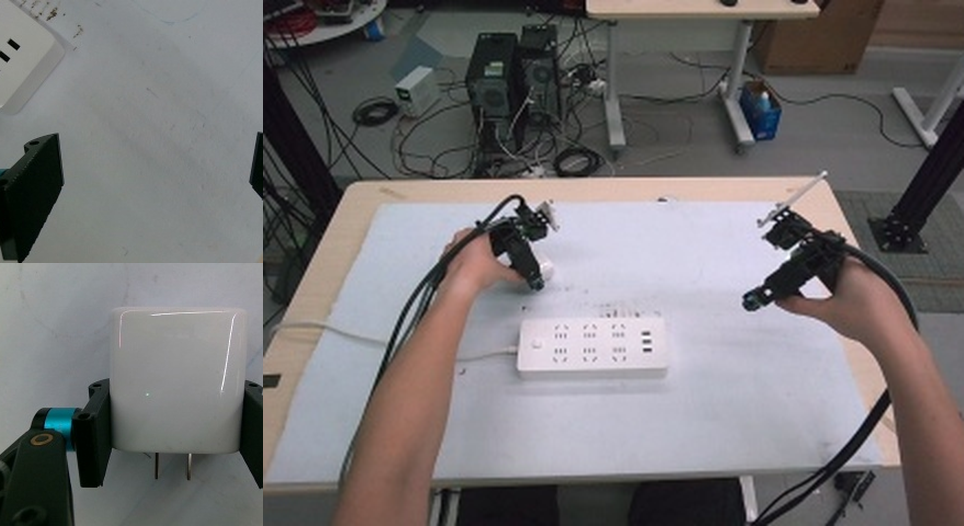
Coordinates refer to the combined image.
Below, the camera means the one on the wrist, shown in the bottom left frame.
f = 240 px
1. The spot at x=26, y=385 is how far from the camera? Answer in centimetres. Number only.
11.9
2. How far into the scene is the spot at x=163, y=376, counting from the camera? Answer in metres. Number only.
0.072
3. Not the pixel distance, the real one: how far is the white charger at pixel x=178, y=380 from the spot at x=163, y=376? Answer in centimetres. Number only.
0.5
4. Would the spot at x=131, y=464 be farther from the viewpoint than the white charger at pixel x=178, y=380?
Yes.
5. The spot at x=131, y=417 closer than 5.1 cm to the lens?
No.
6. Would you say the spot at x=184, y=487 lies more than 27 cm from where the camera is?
No.
